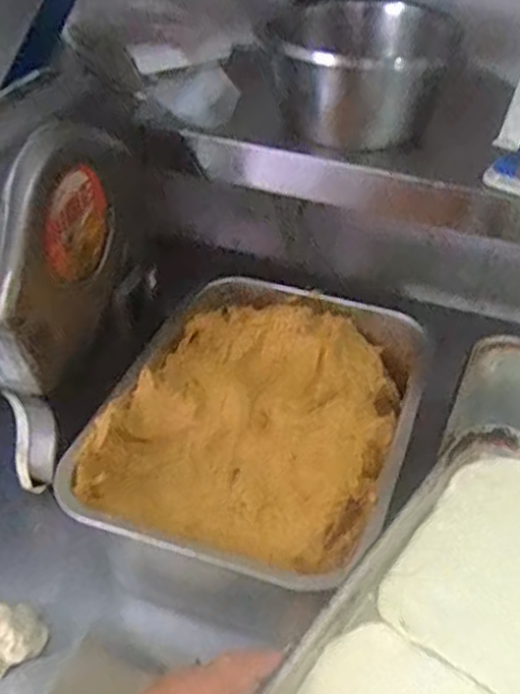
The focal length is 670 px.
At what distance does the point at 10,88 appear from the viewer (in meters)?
0.589

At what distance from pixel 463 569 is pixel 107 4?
744mm

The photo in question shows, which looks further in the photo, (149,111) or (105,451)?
(149,111)

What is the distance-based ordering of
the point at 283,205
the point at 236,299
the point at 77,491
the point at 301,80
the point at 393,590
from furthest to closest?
the point at 283,205 > the point at 236,299 > the point at 301,80 > the point at 77,491 > the point at 393,590

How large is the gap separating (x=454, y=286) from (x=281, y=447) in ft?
1.674

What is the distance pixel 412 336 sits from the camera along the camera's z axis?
0.742 m

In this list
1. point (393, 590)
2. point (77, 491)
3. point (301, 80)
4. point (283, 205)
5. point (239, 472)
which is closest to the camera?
point (393, 590)

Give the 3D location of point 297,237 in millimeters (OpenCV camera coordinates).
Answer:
(56, -159, 1022)

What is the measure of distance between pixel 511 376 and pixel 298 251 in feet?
1.545

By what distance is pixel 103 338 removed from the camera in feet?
2.194

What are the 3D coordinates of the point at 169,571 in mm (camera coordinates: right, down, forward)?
(-83, 206, 595)

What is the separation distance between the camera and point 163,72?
743 mm

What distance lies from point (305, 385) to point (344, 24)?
355 millimetres

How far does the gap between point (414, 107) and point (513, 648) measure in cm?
47.6

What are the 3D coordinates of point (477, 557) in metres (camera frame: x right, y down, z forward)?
(0.154, 0.149, 0.455)

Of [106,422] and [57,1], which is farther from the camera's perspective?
[57,1]

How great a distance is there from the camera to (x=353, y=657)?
1.313 ft

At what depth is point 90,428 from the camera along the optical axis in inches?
22.06

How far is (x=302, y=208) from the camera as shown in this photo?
988mm

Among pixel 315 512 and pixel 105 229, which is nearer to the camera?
pixel 315 512

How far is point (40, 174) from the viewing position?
539 millimetres

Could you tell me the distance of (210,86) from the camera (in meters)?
0.764

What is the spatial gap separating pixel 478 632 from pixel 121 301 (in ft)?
1.559
